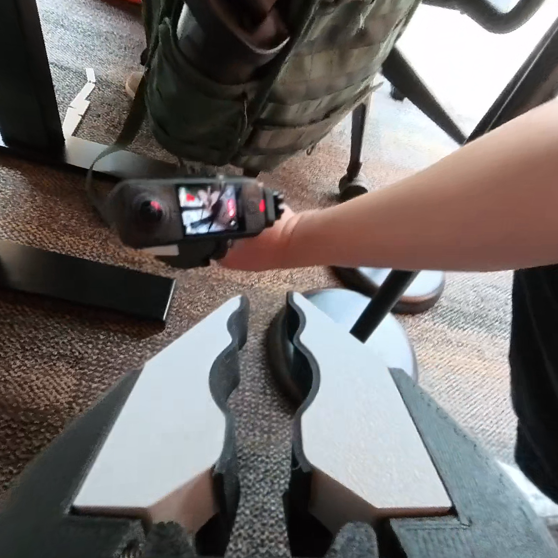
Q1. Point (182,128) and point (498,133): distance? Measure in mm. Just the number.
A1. 360

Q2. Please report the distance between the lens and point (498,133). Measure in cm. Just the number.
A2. 23.2

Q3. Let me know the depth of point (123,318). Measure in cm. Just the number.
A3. 51.8

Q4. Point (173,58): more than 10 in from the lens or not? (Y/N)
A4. Y

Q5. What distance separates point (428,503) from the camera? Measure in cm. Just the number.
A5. 6.0

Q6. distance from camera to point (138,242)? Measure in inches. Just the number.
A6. 9.9

